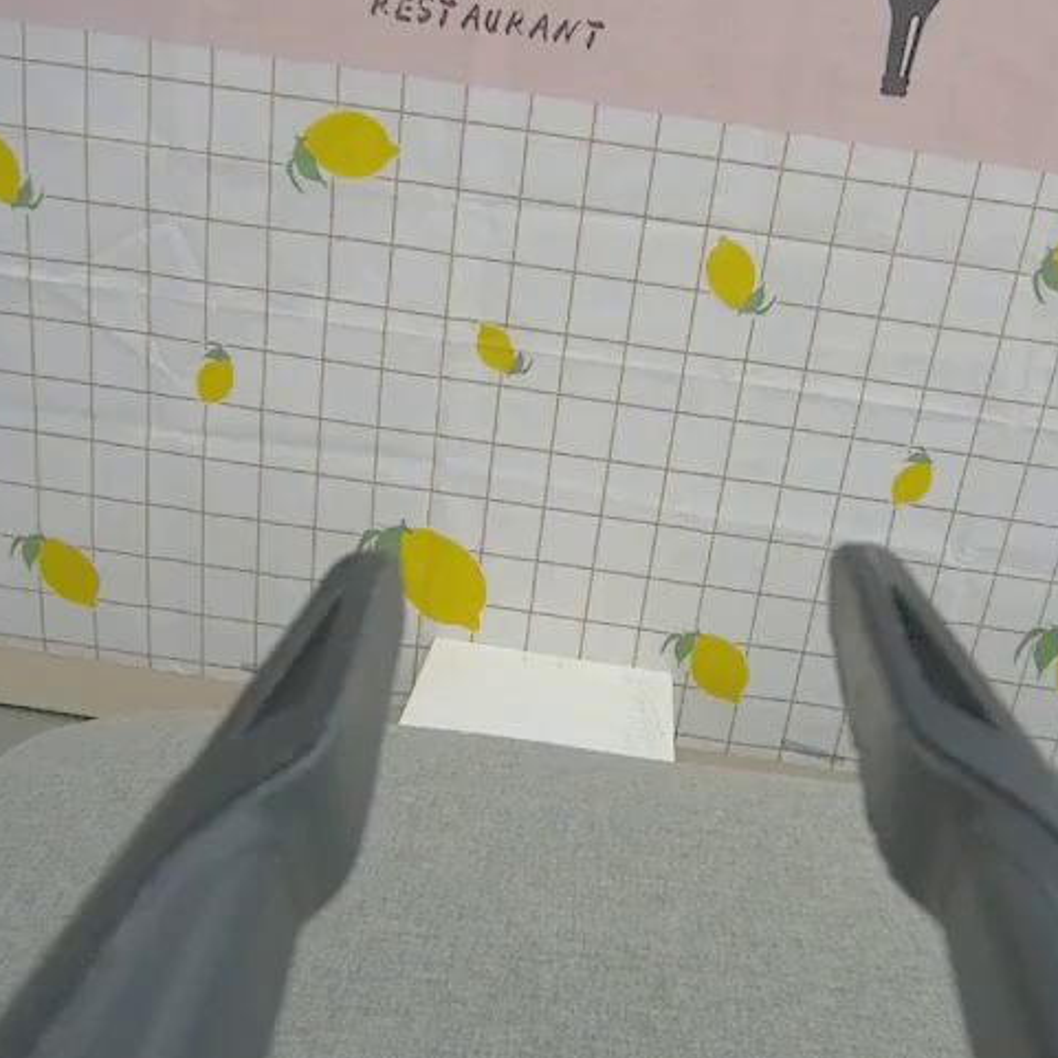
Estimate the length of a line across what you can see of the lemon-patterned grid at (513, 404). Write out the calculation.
Physical size ≈ 46.7 cm
Endpoints: (479, 637), (559, 99)
Size in the image = sqrt((559 - 479)^2 + (637 - 99)^2) = 544 px
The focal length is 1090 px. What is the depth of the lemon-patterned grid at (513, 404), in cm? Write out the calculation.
Distance = focal length * physical size / size in the image = 1090 * 46.7 / 544 = 93.6 cm
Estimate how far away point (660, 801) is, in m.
0.440
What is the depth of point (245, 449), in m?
0.949
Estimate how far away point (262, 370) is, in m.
0.924
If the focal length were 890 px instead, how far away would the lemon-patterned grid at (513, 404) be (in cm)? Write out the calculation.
Distance = focal length * physical size / size in the image = 890 * 46.7 / 544 = 76.4 cm
